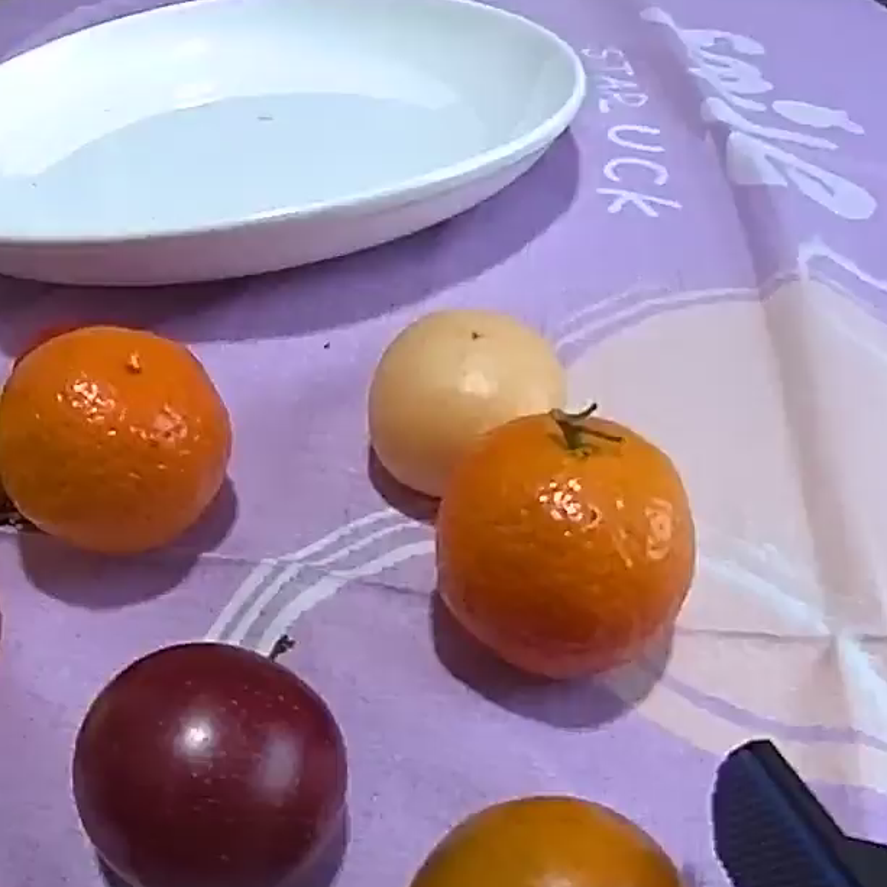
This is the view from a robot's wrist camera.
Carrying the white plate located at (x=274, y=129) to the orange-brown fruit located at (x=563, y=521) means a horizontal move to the right in the frame.
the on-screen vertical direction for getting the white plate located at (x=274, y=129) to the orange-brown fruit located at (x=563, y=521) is down
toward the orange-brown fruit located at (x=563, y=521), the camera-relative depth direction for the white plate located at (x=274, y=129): closer
